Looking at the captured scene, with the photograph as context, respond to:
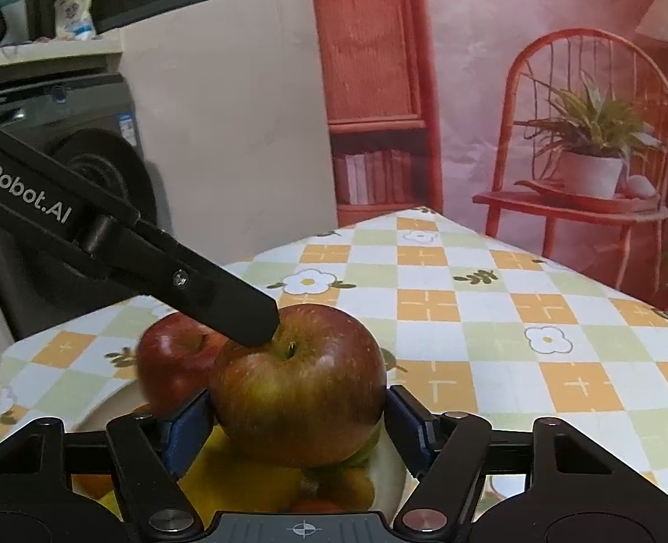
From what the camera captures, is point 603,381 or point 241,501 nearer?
point 241,501

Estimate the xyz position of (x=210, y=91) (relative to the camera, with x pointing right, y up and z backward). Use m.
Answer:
(-0.340, 0.514, -1.106)

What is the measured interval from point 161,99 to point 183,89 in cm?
8.1

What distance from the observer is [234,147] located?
1.165 metres

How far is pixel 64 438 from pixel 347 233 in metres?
0.496

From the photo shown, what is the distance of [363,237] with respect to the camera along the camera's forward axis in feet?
1.782

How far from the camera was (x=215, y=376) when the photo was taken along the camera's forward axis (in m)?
0.129

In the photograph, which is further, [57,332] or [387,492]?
[57,332]

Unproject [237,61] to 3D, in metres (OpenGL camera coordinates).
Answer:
(-0.252, 0.578, -1.056)

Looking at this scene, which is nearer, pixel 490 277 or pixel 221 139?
pixel 490 277

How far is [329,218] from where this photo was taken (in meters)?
1.186

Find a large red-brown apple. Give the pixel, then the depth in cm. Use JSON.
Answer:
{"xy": [299, 389], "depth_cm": 11.9}

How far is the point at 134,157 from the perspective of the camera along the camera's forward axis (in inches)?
42.59

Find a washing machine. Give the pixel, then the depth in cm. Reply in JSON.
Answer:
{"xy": [88, 161], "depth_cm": 96.9}

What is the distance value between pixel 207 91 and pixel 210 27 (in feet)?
0.620

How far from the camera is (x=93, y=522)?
0.160ft

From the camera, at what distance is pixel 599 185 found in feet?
2.412

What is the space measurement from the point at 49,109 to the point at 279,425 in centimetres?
104.8

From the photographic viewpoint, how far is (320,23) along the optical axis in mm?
711
